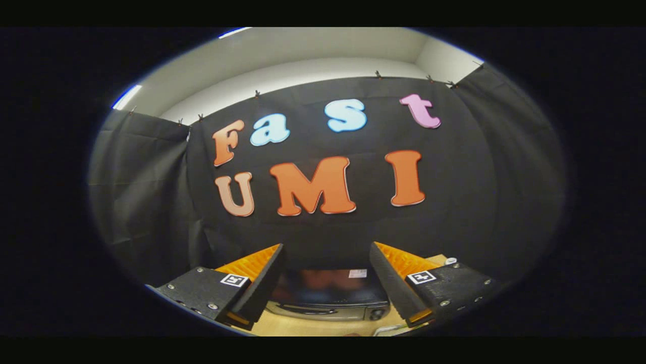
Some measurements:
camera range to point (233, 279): 2.4 in
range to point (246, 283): 2.4 in
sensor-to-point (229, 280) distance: 2.3 in
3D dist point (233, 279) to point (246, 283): 0.4 in
